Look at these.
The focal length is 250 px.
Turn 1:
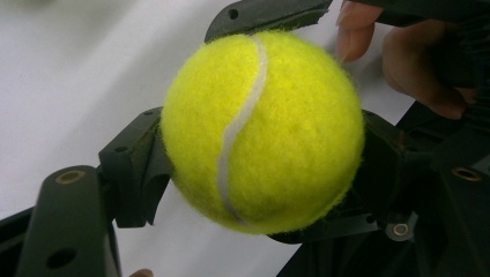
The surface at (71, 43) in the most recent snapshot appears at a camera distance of 13.4 cm.
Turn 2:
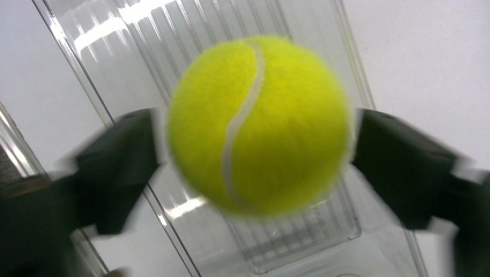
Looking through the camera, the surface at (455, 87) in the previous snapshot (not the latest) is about 11.9 cm away.
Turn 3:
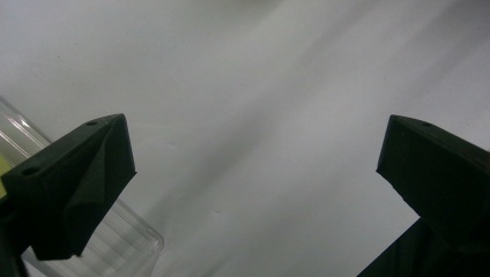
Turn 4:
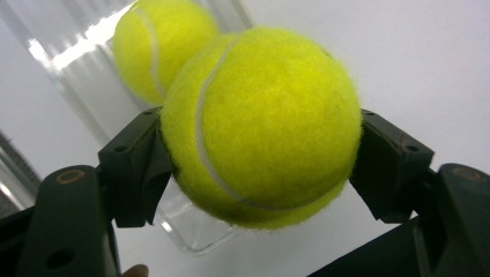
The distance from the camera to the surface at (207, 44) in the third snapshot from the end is 15.8 cm.
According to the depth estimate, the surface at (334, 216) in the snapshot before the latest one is 18.2 cm from the camera.
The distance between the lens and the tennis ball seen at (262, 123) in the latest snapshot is 7.1 cm.
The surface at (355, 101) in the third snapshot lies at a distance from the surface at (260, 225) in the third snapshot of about 11.0 cm.
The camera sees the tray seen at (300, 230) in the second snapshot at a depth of 18.9 cm.
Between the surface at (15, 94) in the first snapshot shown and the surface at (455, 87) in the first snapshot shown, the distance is 22.3 cm.
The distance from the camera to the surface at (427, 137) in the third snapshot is 7.3 cm.
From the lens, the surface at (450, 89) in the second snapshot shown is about 17.0 cm away.
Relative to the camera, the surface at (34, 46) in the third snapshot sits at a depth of 15.0 cm.
